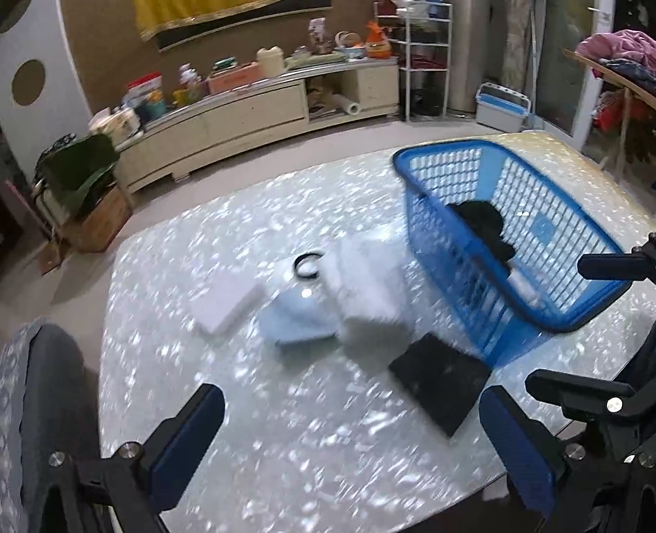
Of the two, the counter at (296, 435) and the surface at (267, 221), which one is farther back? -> Looks like the surface at (267, 221).
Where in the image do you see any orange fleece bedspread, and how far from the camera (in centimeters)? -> I don't see any orange fleece bedspread in this image.
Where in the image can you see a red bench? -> I don't see any red bench in this image.
